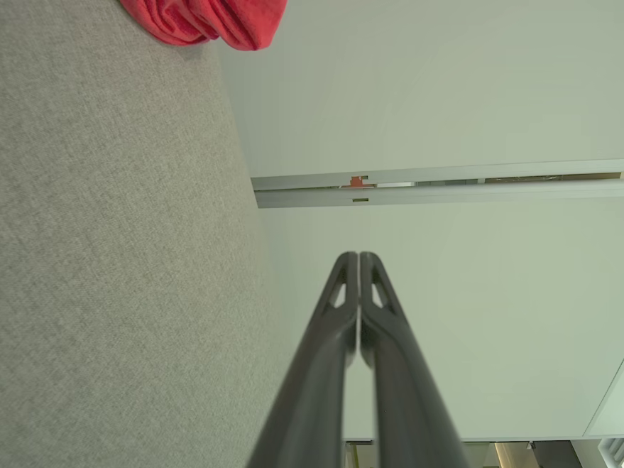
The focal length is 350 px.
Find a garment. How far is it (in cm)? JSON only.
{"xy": [187, 22], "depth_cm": 23.4}
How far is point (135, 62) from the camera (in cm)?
21.5
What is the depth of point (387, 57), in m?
0.61
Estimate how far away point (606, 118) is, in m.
0.64
